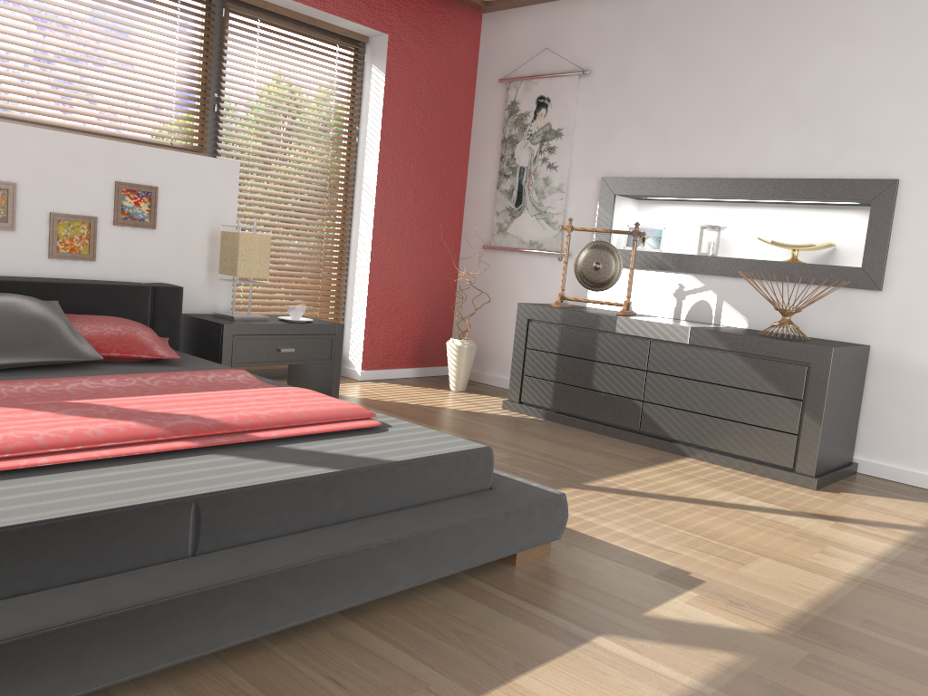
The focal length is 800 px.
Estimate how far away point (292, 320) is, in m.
4.124
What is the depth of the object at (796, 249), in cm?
411.5
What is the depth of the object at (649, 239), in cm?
468.5
